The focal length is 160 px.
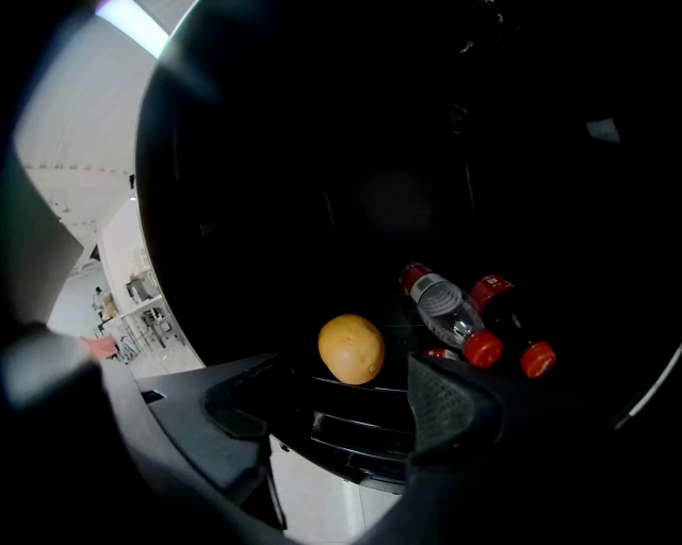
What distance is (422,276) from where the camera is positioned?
0.24 meters

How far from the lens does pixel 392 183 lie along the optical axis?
11.02 inches

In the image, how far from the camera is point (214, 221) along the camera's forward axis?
13.8 centimetres

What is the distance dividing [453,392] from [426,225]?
29.9cm

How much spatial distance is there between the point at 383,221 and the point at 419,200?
8.2 centimetres

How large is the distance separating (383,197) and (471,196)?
0.17 meters

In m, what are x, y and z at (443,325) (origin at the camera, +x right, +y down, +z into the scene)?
(0.122, 0.063, 0.173)

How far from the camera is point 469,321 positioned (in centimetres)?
14.7

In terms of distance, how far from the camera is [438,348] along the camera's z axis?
0.18 metres

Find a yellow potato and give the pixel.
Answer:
[351,348]

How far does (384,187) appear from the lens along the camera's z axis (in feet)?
0.95

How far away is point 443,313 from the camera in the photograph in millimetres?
184

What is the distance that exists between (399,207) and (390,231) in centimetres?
5.2

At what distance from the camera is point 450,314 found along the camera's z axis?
0.18 meters

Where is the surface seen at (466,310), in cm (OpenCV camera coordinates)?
(15.0, 4.5, 16.7)
